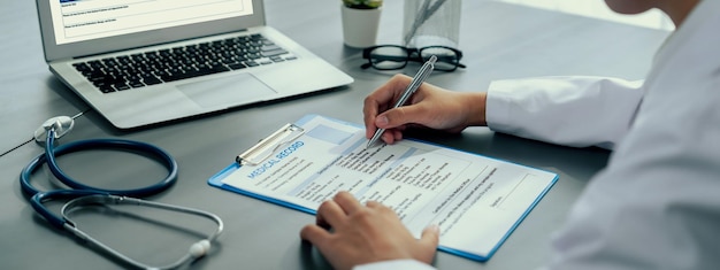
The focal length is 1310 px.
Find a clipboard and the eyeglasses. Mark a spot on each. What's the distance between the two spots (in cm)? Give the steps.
Clipboard: at (398, 160), depth ~ 135.7 cm
Eyeglasses: at (411, 54), depth ~ 165.5 cm
Difference across the image ~ 13.0 cm
Depth difference = 165.5 - 135.7 = 29.8 cm
Total distance = sqrt(difference across the image**2 + depth difference**2) = sqrt(13.0**2 + 29.8**2) = 32.5 cm
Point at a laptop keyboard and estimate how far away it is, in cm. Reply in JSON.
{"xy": [181, 63], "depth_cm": 155.9}
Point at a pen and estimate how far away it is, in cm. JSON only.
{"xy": [408, 92], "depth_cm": 143.0}
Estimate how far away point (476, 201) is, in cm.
127.8
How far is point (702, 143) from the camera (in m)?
1.040
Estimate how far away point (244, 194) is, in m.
1.301
